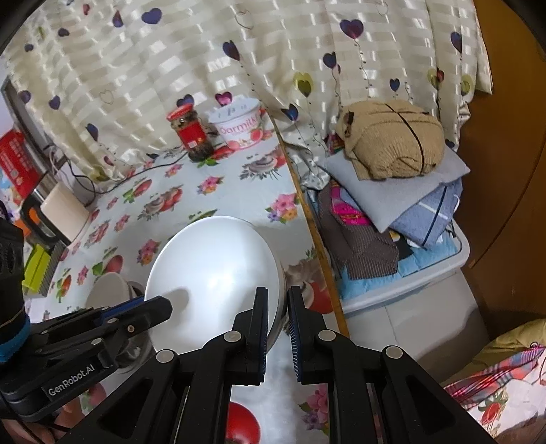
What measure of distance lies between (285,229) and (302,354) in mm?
216

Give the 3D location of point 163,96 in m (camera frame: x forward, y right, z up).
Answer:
(0.447, -0.281, 0.328)

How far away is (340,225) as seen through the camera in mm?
569

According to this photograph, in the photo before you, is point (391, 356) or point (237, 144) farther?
point (237, 144)

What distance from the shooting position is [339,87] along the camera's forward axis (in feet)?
1.60

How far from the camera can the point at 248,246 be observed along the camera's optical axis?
6.17 inches

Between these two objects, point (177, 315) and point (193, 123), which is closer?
point (177, 315)

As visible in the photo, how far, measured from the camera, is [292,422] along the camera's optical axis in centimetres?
13.6

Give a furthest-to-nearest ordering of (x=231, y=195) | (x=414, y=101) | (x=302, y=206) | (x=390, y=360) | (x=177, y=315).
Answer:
(x=414, y=101), (x=231, y=195), (x=302, y=206), (x=177, y=315), (x=390, y=360)

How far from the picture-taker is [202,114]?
50.9 cm

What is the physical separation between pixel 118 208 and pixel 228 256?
50.7cm

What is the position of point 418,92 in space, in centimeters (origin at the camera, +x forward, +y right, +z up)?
(49.7, 46.2, 42.7)

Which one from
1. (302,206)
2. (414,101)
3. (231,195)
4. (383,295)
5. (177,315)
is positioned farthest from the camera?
(414,101)

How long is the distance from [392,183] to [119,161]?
0.78 meters

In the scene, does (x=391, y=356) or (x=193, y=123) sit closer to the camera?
(x=391, y=356)

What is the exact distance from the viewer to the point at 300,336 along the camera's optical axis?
0.08 metres

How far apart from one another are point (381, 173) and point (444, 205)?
207 mm

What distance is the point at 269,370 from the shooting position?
17.6 cm

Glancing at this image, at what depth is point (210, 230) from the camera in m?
0.16

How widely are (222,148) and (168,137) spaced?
217mm

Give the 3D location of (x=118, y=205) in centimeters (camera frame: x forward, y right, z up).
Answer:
(50.2, -43.0, 5.4)

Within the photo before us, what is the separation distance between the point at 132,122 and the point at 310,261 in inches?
23.45

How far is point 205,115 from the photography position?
1.695 ft
